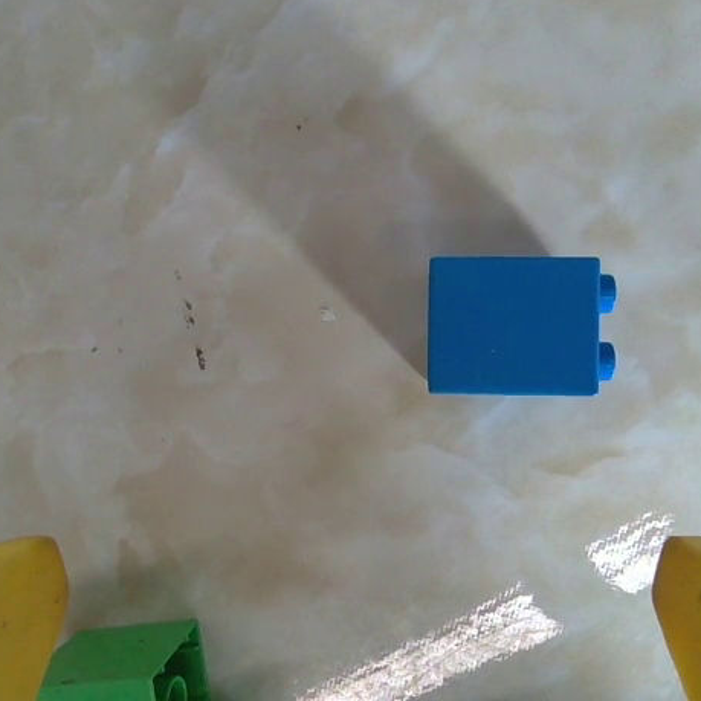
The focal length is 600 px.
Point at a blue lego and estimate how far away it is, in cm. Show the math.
Pixel: (510, 327)
Edge pixels: (426, 326), (599, 326)
Size in the image = 599 - 426 = 173 px
Real size ~ 3.9 cm
Distance = focal length * real size / size in the image = 600 * 3.9 / 173 = 13.5 cm
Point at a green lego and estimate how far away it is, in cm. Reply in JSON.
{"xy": [129, 663], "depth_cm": 15.7}
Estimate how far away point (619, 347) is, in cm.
16.5
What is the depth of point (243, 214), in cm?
17.6
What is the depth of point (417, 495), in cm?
17.1
